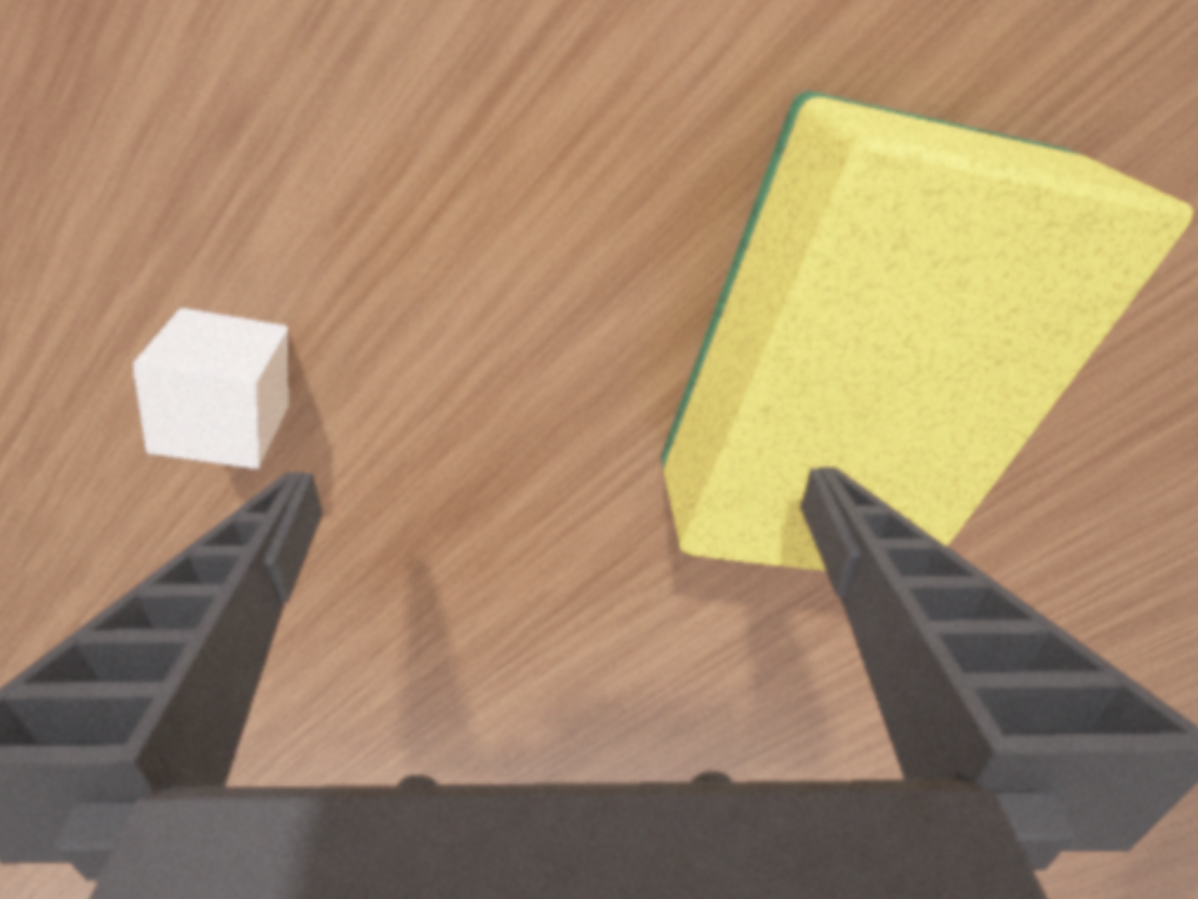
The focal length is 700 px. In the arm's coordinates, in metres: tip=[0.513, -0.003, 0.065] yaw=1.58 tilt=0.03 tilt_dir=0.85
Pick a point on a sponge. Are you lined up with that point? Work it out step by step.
Sponge: pixel (897, 321)
Going straight down, the gripper lands at: (555, 362)
Offset right in the picture: about 0.067 m
Offset up in the picture: about 0.033 m
Picture right, in the arm's axes = (cos(yaw), sin(yaw)) = (cos(1.58), sin(1.58)) = (-0.009, 1.000)
Picture up, in the arm's axes = (-sin(yaw), cos(yaw)) = (-1.000, -0.009)
Move = offset right * picture right + offset up * picture up = 0.067 * (-0.009, 1.000) + 0.033 * (-1.000, -0.009) = (-0.034, 0.067) m
Goal = tip + move = (0.513, -0.003) + (-0.034, 0.067) = (0.479, 0.064) m
Length of the move = sqrt((-0.034)^2 + 0.067^2) = 0.075 m
Lined up (within 0.02 m)? 0.075 >= 0.02, so no
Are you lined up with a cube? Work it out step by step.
Cube: pixel (213, 389)
Going straight down, the gripper lands at: (555, 362)
Offset right in the picture: about -0.079 m
Offset up in the picture: about 0.012 m (measured in the arm's xy plane; from this camera angle, the point appears below the landing spot)
Picture right, in the arm's axes = (cos(yaw), sin(yaw)) = (cos(1.58), sin(1.58)) = (-0.009, 1.000)
Picture up, in the arm's axes = (-sin(yaw), cos(yaw)) = (-1.000, -0.009)
Move = offset right * picture right + offset up * picture up = -0.079 * (-0.009, 1.000) + 0.012 * (-1.000, -0.009) = (-0.011, -0.079) m
Goal = tip + move = (0.513, -0.003) + (-0.011, -0.079) = (0.502, -0.082) m
Length of the move = sqrt((-0.011)^2 + (-0.079)^2) = 0.080 m
Lined up (within 0.02 m)? 0.080 >= 0.02, so no
